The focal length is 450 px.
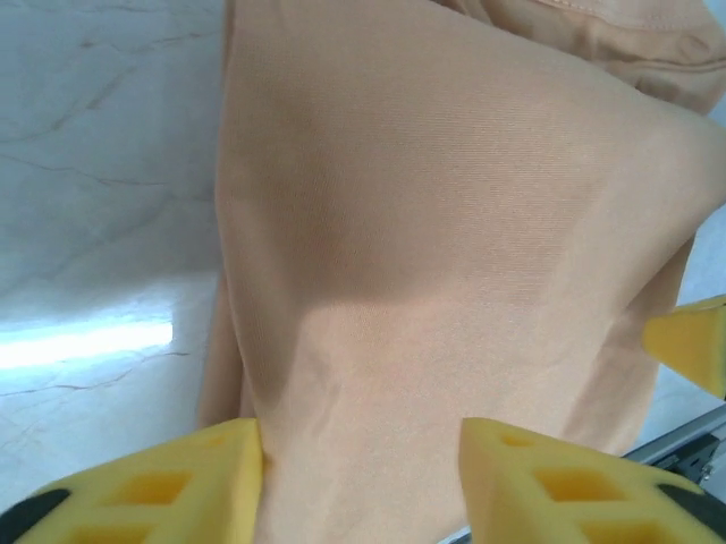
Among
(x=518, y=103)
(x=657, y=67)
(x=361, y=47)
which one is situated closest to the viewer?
(x=361, y=47)

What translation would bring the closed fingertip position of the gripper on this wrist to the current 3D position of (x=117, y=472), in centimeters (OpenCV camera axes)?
(-3.8, -0.4, -2.4)

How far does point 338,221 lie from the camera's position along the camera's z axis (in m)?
0.129

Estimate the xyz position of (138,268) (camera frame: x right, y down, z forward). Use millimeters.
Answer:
(-56, -1, 115)

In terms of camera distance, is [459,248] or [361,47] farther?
[459,248]

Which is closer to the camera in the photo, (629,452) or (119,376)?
(119,376)

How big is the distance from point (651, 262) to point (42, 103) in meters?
0.244

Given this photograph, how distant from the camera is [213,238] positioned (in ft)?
0.401

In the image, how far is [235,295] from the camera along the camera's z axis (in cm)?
12.4

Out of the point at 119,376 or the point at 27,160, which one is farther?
the point at 119,376

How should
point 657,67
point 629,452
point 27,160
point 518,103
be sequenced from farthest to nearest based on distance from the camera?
point 629,452, point 657,67, point 518,103, point 27,160

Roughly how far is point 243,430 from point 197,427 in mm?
68

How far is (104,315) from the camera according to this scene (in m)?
0.115

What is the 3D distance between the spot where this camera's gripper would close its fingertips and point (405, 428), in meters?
0.088

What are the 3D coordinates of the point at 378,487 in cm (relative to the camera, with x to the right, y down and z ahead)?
(0.9, 8.9, 18.4)

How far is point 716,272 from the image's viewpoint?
30.2cm

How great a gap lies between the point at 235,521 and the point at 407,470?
0.416 ft

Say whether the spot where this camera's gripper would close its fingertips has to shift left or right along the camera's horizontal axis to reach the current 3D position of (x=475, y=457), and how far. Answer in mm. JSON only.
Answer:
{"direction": "right", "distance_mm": 21}

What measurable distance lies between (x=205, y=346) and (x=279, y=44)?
8.6 centimetres

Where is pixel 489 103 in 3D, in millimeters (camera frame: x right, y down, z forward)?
(40, -51, 134)

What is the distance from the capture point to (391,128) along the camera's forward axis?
12.6 centimetres

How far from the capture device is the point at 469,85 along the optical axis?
0.427 feet

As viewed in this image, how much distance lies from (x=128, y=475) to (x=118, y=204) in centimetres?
6.6

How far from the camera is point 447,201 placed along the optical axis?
140 millimetres

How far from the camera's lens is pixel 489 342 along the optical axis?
17.5 centimetres

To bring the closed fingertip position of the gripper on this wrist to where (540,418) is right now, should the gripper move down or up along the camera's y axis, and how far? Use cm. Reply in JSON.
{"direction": "down", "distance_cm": 3.8}
